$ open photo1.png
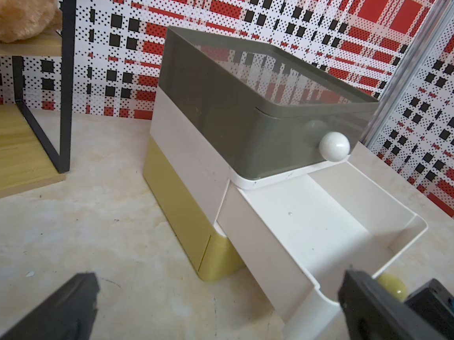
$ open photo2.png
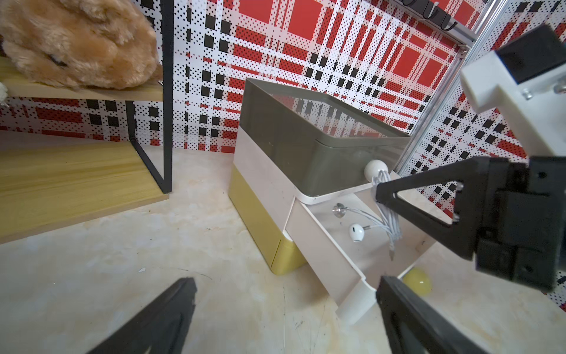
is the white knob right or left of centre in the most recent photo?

right

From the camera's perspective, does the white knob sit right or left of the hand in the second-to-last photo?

right

